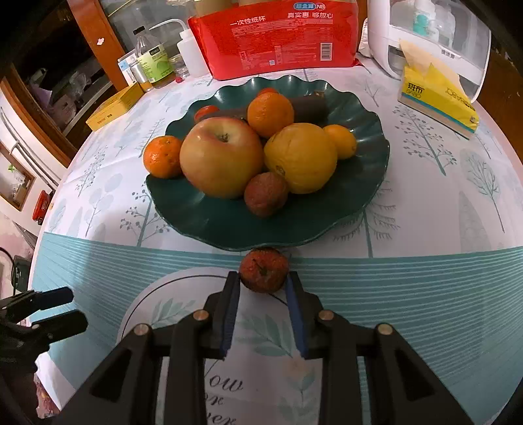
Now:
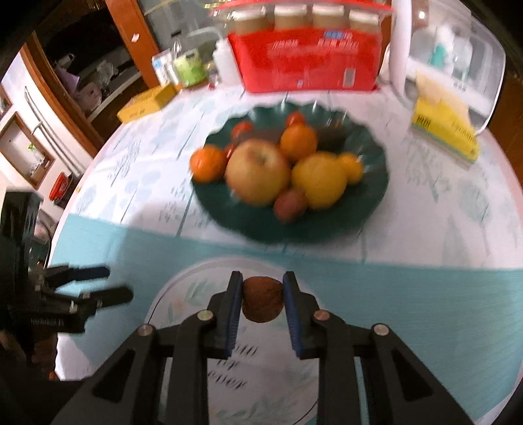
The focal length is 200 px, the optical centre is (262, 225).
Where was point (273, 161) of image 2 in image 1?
[238, 138]
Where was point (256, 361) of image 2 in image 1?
[242, 396]
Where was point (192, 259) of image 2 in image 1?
[155, 273]
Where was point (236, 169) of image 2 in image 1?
[190, 152]
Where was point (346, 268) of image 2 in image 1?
[349, 269]
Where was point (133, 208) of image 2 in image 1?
[96, 219]
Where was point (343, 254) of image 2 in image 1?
[343, 251]
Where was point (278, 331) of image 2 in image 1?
[268, 358]
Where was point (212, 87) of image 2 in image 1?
[180, 81]
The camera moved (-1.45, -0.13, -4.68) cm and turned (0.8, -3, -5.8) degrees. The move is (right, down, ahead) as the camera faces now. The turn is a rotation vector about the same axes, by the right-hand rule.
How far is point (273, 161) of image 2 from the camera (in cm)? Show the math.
Same point in image 1: (238, 138)
Lens distortion: too large to triangulate
Depth by eye ≈ 17.9 cm
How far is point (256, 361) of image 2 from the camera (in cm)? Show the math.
Same point in image 1: (242, 396)
Lens distortion: too large to triangulate
Depth by eye ≈ 14.9 cm
